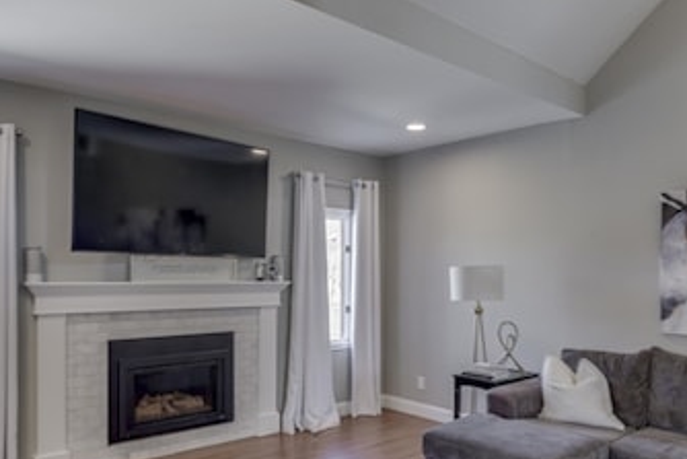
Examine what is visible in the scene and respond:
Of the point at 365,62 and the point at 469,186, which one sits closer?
the point at 365,62

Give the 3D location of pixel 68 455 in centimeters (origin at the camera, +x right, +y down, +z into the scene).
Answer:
(-186, 154, 383)

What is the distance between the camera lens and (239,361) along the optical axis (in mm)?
4803

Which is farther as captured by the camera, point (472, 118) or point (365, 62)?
point (472, 118)

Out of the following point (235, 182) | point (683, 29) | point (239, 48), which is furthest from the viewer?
point (235, 182)

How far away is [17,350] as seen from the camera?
3680 mm

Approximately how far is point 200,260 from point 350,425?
2048 millimetres

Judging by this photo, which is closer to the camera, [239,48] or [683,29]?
[239,48]

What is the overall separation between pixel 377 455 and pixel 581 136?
2.87 meters

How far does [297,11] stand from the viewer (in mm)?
2806

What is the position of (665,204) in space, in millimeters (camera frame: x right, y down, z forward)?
(2167, -151, 3983)

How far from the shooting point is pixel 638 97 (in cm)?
419

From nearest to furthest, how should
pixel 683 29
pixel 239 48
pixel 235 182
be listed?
pixel 239 48, pixel 683 29, pixel 235 182

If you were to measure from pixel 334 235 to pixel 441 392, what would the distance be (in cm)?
183

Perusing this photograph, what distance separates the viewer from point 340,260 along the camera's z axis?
5821 mm

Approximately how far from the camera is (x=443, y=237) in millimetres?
5471

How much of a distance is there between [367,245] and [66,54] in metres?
3.09

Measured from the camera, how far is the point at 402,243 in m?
5.85

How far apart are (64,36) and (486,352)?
3884mm

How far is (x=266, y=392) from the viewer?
4.93 meters

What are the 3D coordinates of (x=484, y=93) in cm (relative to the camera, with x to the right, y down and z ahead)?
(92, -87, 395)

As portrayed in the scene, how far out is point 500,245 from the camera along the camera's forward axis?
5.01 m

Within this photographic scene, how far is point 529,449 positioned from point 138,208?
9.79ft
